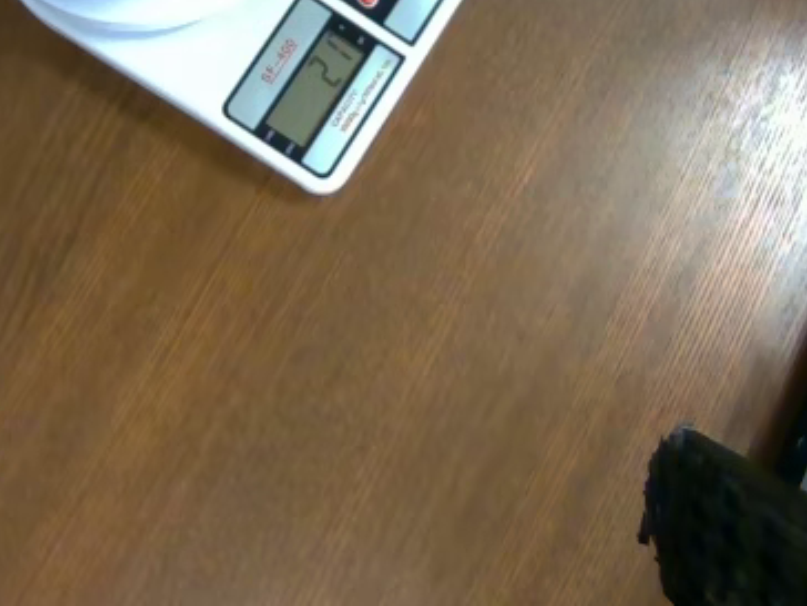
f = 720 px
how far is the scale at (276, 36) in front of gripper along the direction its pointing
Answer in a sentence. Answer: Looking down the gripper's axis, the fingertips are behind the scale by 25.1cm.
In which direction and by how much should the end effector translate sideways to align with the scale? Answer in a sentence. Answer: The TCP must translate sideways to align with the scale, by 2.2cm to the left.
